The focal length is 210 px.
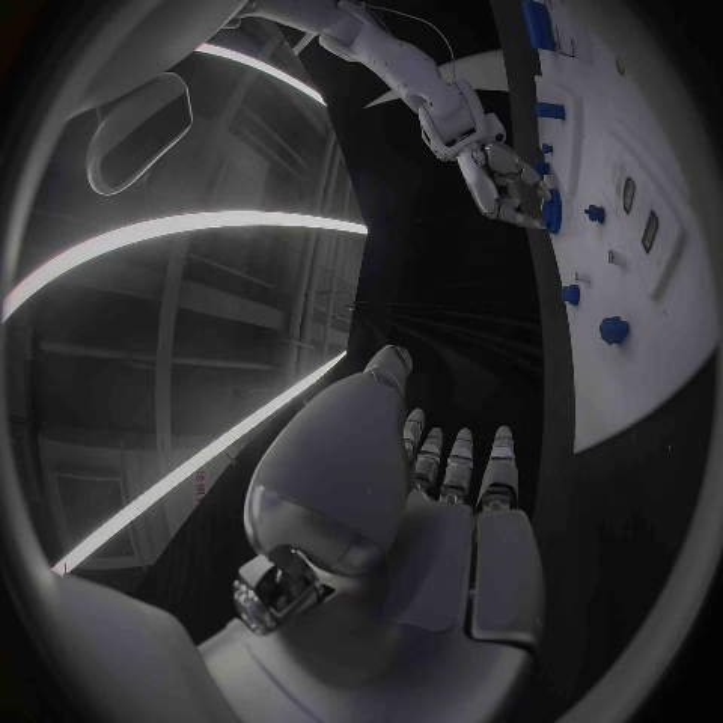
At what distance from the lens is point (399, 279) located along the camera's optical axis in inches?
55.05

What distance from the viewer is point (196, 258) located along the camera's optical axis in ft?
5.142

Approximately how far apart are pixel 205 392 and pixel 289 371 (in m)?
1.062

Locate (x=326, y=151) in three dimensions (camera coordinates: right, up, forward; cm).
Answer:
(-67.1, 307.1, 292.7)

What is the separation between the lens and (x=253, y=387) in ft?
8.327

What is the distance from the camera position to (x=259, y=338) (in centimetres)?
248.7

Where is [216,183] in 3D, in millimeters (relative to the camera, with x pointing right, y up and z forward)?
(-1584, 1554, 1543)

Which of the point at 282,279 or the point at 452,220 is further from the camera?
the point at 282,279

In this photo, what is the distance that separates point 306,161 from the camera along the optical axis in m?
2.728

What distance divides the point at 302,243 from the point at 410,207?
7.242 ft

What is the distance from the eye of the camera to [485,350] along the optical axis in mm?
870

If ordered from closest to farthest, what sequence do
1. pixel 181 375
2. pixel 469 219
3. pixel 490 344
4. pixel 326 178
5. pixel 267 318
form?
1. pixel 490 344
2. pixel 469 219
3. pixel 181 375
4. pixel 267 318
5. pixel 326 178

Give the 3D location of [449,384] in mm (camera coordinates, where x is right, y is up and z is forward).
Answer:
(396, -81, 888)

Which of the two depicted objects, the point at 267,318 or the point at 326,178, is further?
the point at 326,178

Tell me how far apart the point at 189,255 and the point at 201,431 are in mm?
1566

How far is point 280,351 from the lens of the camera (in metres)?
2.775

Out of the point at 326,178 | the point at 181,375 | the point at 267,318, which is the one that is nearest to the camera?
the point at 181,375

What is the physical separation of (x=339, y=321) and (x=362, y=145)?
2.552 meters

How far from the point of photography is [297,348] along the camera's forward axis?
2.615 metres

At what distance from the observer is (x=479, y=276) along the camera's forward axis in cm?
105.2

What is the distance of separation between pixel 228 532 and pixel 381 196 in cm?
199.9

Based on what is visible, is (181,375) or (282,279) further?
(282,279)

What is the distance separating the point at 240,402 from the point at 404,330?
2.285 meters
